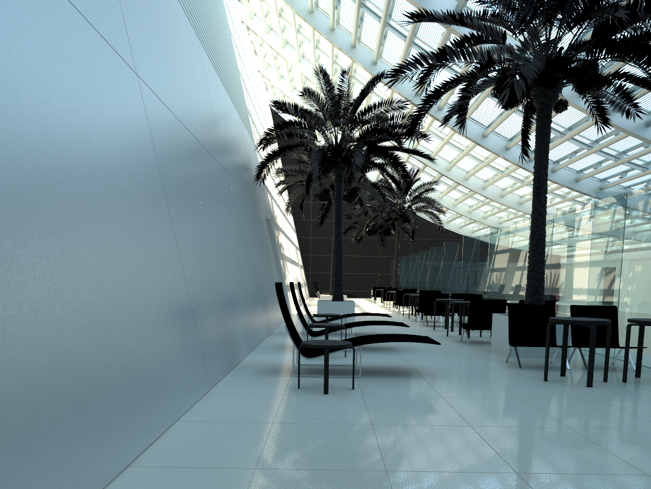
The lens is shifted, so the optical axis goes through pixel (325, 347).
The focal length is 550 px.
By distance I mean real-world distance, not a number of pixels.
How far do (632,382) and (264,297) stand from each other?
25.9 ft

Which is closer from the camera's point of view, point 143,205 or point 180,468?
point 180,468

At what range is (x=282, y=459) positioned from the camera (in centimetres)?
368

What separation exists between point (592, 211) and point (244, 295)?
6.35 m

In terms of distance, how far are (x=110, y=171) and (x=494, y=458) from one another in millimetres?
3525

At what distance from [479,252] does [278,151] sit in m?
6.96

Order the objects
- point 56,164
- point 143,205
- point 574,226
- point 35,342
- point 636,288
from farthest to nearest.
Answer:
point 574,226, point 636,288, point 143,205, point 56,164, point 35,342

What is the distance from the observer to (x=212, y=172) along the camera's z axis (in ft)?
29.1

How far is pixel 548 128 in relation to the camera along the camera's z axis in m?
9.12

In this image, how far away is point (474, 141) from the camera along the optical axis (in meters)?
20.4

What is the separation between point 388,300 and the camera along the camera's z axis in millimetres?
26348

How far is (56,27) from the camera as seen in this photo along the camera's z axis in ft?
12.4

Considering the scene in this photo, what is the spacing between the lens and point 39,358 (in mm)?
2720

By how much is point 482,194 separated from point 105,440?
26.1 m

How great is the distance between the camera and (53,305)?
2.96 m

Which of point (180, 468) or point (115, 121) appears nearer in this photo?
point (180, 468)

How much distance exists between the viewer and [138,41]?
5.93 metres

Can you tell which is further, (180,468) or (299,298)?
(299,298)

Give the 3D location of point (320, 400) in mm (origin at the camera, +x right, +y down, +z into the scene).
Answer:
(-54, 521, 5518)

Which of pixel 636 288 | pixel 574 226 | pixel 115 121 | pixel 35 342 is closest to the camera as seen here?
pixel 35 342

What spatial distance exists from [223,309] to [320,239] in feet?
107

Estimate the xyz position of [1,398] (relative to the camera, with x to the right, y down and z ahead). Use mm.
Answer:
(-1379, 215, 2360)

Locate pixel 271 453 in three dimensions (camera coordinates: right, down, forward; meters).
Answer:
(-0.37, 0.72, 3.79)
